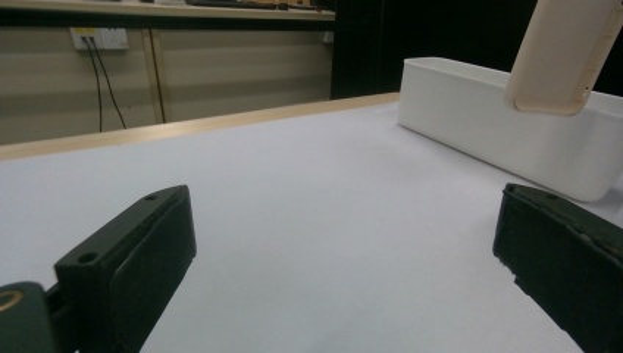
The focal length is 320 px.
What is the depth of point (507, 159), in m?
0.37
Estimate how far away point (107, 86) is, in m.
1.25
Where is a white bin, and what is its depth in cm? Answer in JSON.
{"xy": [498, 133], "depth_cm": 37.2}
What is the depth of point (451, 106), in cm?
40.8
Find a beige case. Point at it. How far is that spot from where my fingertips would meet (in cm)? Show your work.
Where the fingertips would meet: at (339, 198), depth ≈ 11.4 cm
Beige case: at (564, 50), depth ≈ 26.2 cm
Forward = object depth - fingertip depth = 26.2 - 11.4 = 14.8 cm
Right of the fingertips ≈ 20.0 cm
Down from the fingertips ≈ -11.2 cm
Distance = √(forward² + right² + down²) = √(14.8² + 20.0² + (-11.2)²) = 27.3 cm
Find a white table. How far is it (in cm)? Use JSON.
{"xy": [309, 191], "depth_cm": 31.2}
